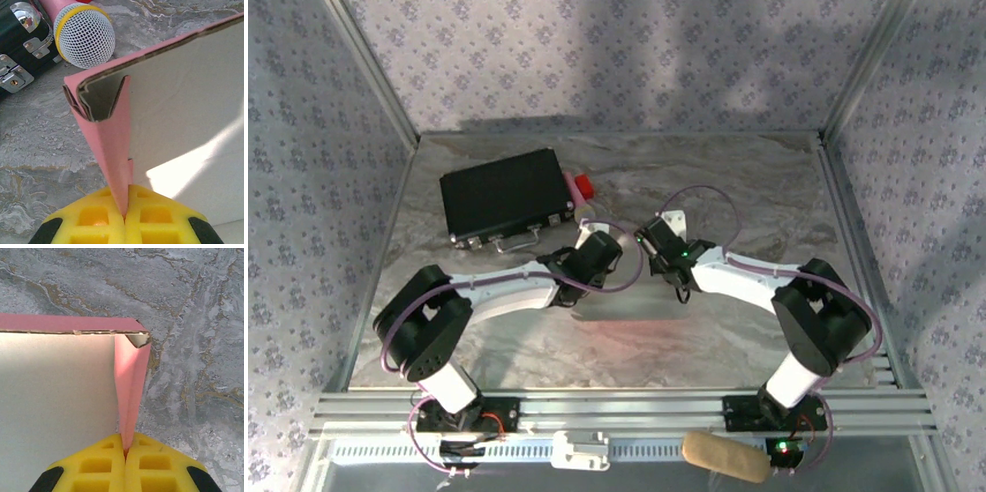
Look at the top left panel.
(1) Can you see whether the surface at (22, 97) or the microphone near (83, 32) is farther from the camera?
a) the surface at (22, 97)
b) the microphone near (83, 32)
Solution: a
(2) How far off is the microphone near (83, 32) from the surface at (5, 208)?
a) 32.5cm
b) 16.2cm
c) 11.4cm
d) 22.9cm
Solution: b
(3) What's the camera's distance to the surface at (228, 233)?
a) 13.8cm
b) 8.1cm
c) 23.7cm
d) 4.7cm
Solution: a
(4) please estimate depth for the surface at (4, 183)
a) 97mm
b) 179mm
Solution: b
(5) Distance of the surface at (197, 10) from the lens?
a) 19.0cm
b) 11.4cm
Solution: a
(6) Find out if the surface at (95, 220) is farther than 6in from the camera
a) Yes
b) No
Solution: b
